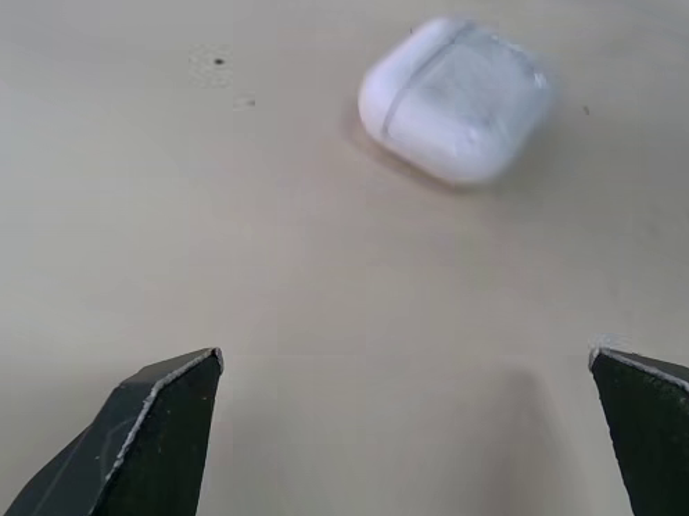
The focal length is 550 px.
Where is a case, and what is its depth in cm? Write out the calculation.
Position in the image: (456, 100)
Edges: (390, 52), (522, 151)
Size in the image = √((522 - 390)² + (151 - 52)²) = 165 px
True size ≈ 4.5 cm
Depth = focal length × true size / size in the image = 550 × 4.5 / 165 = 15.0 cm
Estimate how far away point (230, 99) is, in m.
0.147
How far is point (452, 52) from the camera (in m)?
0.149
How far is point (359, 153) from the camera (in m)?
0.144
